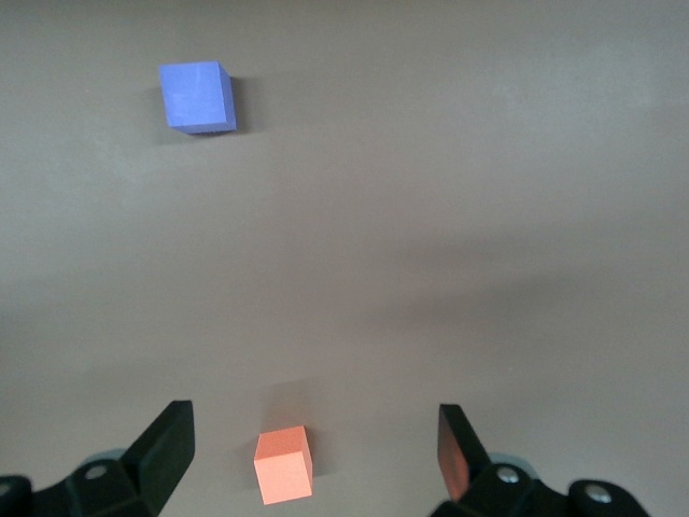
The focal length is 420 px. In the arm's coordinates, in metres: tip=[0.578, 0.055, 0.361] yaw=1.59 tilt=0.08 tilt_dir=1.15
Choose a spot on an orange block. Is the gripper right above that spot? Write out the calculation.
Orange block: pixel (284, 465)
Spot straight below the gripper: (314, 265)
Error right in the image ≈ -0.044 m
Error up in the image ≈ -0.241 m
Image right, in the arm's axes = (cos(yaw), sin(yaw)) = (cos(1.59), sin(1.59)) = (-0.019, 1.000)
Image up, in the arm's axes = (-sin(yaw), cos(yaw)) = (-1.000, -0.019)
Move = error right × image right + error up × image up = -0.044 × (-0.019, 1.000) + (-0.241) × (-1.000, -0.019) = (0.242, -0.039) m
Target = tip + move = (0.578, 0.055) + (0.242, -0.039) = (0.820, 0.016) m
Length of the move = √(0.242² + (-0.039)²) = 0.245 m
Lined up (within 0.02 m)? 0.245 ≥ 0.02, so no
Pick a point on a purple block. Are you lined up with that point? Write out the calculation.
Purple block: pixel (196, 97)
Spot straight below the gripper: (314, 265)
Error right in the image ≈ -0.115 m
Error up in the image ≈ 0.186 m
Image right, in the arm's axes = (cos(yaw), sin(yaw)) = (cos(1.59), sin(1.59)) = (-0.019, 1.000)
Image up, in the arm's axes = (-sin(yaw), cos(yaw)) = (-1.000, -0.019)
Move = error right × image right + error up × image up = -0.115 × (-0.019, 1.000) + 0.186 × (-1.000, -0.019) = (-0.184, -0.119) m
Target = tip + move = (0.578, 0.055) + (-0.184, -0.119) = (0.394, -0.064) m
Length of the move = √((-0.184)² + (-0.119)²) = 0.219 m
Lined up (within 0.02 m)? 0.219 ≥ 0.02, so no
